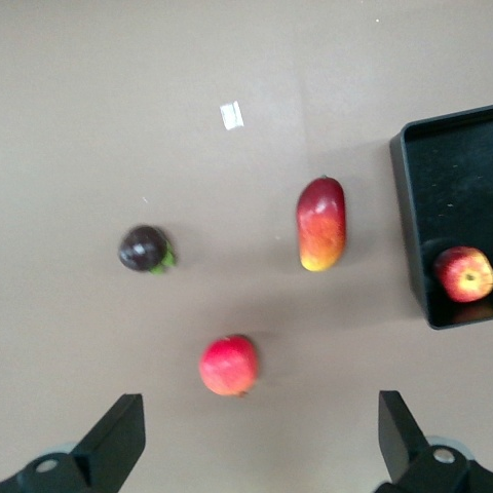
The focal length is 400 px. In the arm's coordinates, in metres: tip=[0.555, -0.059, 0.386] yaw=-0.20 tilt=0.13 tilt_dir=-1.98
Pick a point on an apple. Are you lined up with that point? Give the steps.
Apple: at (464, 272)
Going straight down, the gripper lands at: (288, 234)
Gap right in the image ~ 0.220 m
Gap up in the image ~ -0.040 m
Image right, in the arm's axes = (cos(yaw), sin(yaw)) = (cos(-0.20), sin(-0.20)) = (0.980, -0.199)
Image up, in the arm's axes = (-sin(yaw), cos(yaw)) = (0.199, 0.980)
Move = gap right * image right + gap up * image up = 0.220 * (0.980, -0.199) + (-0.040) * (0.199, 0.980) = (0.208, -0.083) m
Goal = tip + move = (0.555, -0.059) + (0.208, -0.083) = (0.763, -0.142) m
Distance to move = sqrt(0.208**2 + (-0.083)**2) = 0.224 m
Lined up (within 0.02 m)? 0.224 >= 0.02, so no
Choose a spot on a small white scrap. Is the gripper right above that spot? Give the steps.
Small white scrap: at (231, 115)
Going straight down, the gripper lands at: (288, 234)
Gap right in the image ~ -0.072 m
Gap up in the image ~ 0.158 m
Image right, in the arm's axes = (cos(yaw), sin(yaw)) = (cos(-0.20), sin(-0.20)) = (0.980, -0.199)
Image up, in the arm's axes = (-sin(yaw), cos(yaw)) = (0.199, 0.980)
Move = gap right * image right + gap up * image up = -0.072 * (0.980, -0.199) + 0.158 * (0.199, 0.980) = (-0.039, 0.169) m
Goal = tip + move = (0.555, -0.059) + (-0.039, 0.169) = (0.516, 0.110) m
Distance to move = sqrt((-0.039)**2 + 0.169**2) = 0.173 m
Lined up (within 0.02 m)? 0.173 >= 0.02, so no
